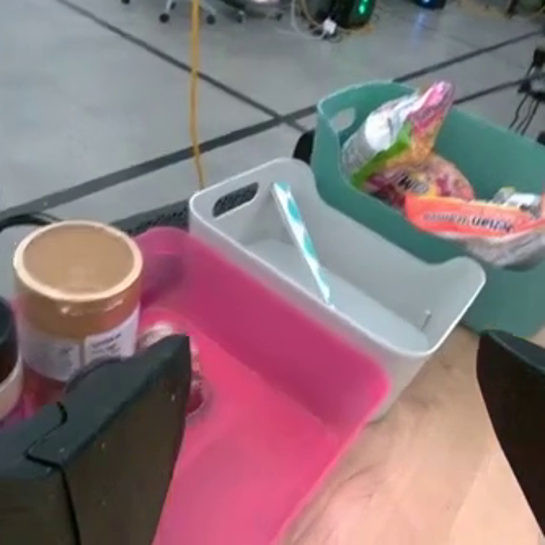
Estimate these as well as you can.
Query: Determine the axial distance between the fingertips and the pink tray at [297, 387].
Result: 0.201 m
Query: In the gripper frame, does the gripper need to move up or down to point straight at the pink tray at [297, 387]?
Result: down
